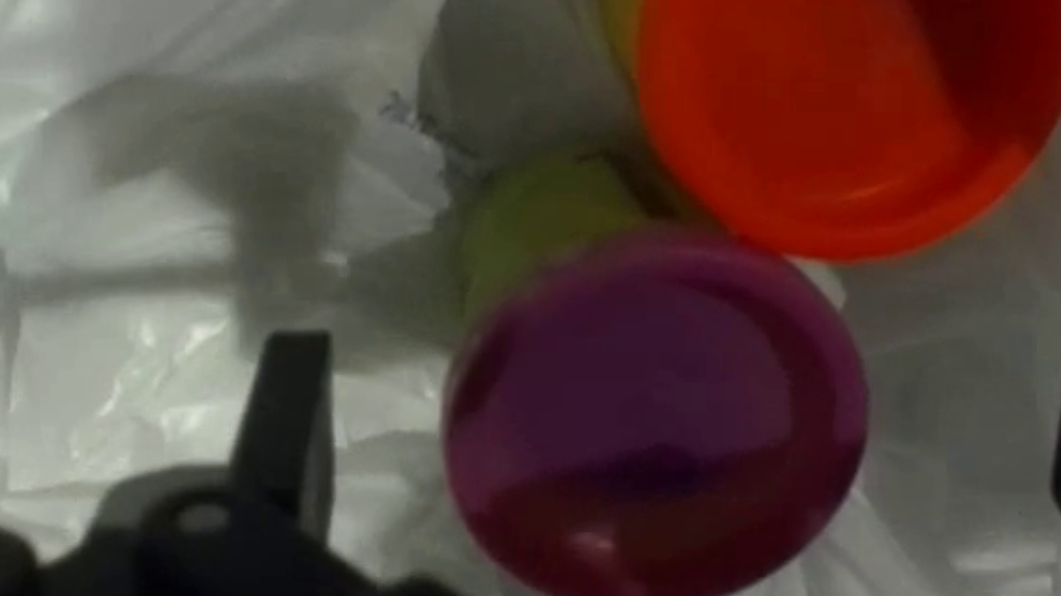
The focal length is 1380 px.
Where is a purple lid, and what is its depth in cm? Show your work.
Position in the image: (657, 400)
Opposite edges: (464, 520), (843, 330)
Size in pixels = sqrt((843 - 464)^2 + (520 - 330)^2) = 424 px
Physical size ≈ 5.0 cm
Depth = focal length * physical size / size in pixels = 1380 * 5.0 / 424 = 16.3 cm
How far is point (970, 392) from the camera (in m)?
0.227
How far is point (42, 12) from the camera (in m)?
0.182
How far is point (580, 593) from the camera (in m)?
0.170
